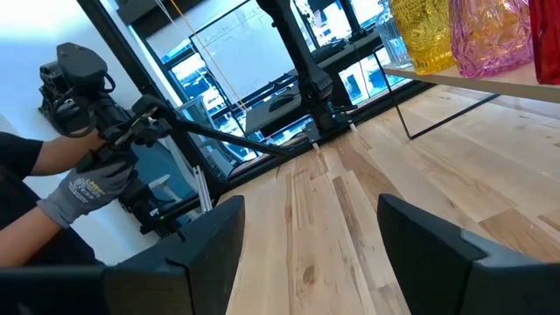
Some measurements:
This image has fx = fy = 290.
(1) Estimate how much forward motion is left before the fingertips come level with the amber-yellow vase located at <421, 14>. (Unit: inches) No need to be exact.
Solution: 10 inches
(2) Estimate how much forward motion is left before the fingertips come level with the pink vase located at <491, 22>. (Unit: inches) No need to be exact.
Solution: 6 inches
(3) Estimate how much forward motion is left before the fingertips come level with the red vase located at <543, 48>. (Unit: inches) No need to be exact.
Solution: 4 inches
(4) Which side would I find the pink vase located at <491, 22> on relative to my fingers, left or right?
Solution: Right
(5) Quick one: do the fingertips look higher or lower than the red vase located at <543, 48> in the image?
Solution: Lower
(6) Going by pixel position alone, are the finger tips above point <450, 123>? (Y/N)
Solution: N
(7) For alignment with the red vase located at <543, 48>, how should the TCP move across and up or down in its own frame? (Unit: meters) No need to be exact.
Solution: Right by 0.15 meters, up by 0.06 meters
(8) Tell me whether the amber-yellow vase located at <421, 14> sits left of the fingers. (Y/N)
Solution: N
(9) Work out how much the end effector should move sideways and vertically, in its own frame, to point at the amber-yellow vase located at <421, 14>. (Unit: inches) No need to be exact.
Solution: Right by 5 inches, up by 4 inches
